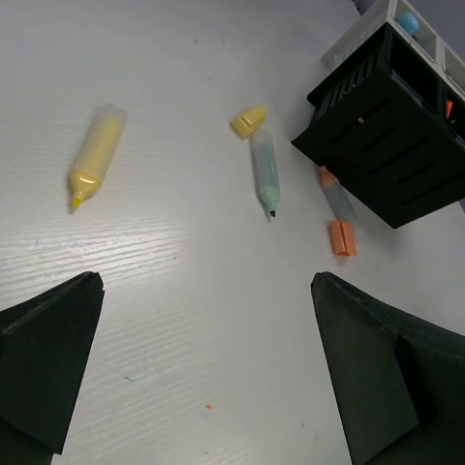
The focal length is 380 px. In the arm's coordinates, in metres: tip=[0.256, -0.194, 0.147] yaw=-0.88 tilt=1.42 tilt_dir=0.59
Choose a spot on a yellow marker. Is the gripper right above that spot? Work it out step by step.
Yellow marker: at (103, 138)
Where the gripper would land: (106, 348)
Gap right in the picture ≈ -0.030 m
Gap up in the picture ≈ 0.157 m
Picture right, in the arm's axes = (cos(yaw), sin(yaw)) = (cos(-0.88), sin(-0.88)) = (0.637, -0.771)
Picture up, in the arm's axes = (-sin(yaw), cos(yaw)) = (0.771, 0.637)
Move = gap right × picture right + gap up × picture up = -0.030 × (0.637, -0.771) + 0.157 × (0.771, 0.637) = (0.102, 0.123) m
Goal = tip + move = (0.256, -0.194) + (0.102, 0.123) = (0.358, -0.071) m
Length of the move = √(0.102² + 0.123²) = 0.160 m
Lined up (within 0.02 m)? 0.160 ≥ 0.02, so no
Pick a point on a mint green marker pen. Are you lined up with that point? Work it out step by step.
Mint green marker pen: at (268, 191)
Where the gripper would land: (106, 348)
Gap right in the picture ≈ 0.139 m
Gap up in the picture ≈ 0.168 m
Picture right, in the arm's axes = (cos(yaw), sin(yaw)) = (cos(-0.88), sin(-0.88)) = (0.637, -0.771)
Picture up, in the arm's axes = (-sin(yaw), cos(yaw)) = (0.771, 0.637)
Move = gap right × picture right + gap up × picture up = 0.139 × (0.637, -0.771) + 0.168 × (0.771, 0.637) = (0.218, 0.000) m
Goal = tip + move = (0.256, -0.194) + (0.218, 0.000) = (0.474, -0.194) m
Length of the move = √(0.218² + 0.000²) = 0.218 m
Lined up (within 0.02 m)? 0.218 ≥ 0.02, so no
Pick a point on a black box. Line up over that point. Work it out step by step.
Black box: at (399, 139)
Where the gripper would land: (106, 348)
Gap right in the picture ≈ 0.261 m
Gap up in the picture ≈ 0.231 m
Picture right, in the arm's axes = (cos(yaw), sin(yaw)) = (cos(-0.88), sin(-0.88)) = (0.637, -0.771)
Picture up, in the arm's axes = (-sin(yaw), cos(yaw)) = (0.771, 0.637)
Move = gap right × picture right + gap up × picture up = 0.261 × (0.637, -0.771) + 0.231 × (0.771, 0.637) = (0.344, -0.054) m
Goal = tip + move = (0.256, -0.194) + (0.344, -0.054) = (0.600, -0.248) m
Length of the move = √(0.344² + (-0.054)²) = 0.348 m
Lined up to begin with (within 0.02 m)? 0.348 ≥ 0.02, so no
